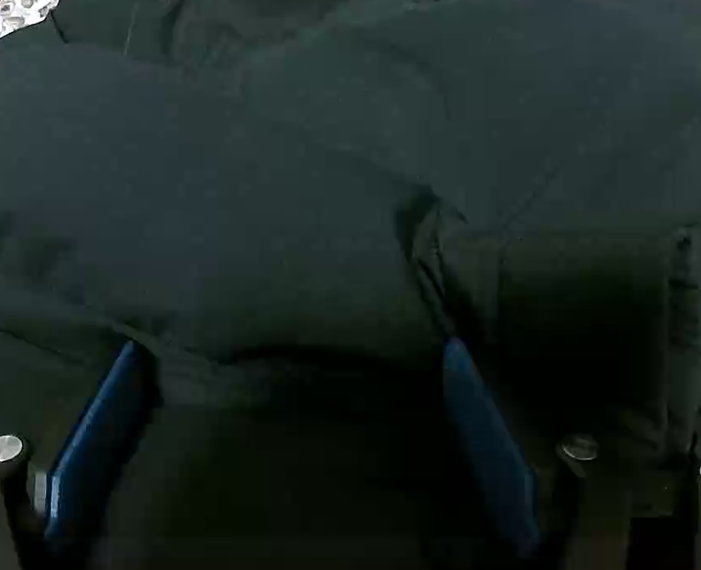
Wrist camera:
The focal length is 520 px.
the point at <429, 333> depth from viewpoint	0.125 metres
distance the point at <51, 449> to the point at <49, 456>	0.002 metres
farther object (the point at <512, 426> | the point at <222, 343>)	The point at <222, 343>
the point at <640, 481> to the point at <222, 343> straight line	0.100 metres
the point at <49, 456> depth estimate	0.073 metres
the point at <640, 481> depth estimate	0.075 metres
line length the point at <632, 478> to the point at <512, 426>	0.026 metres
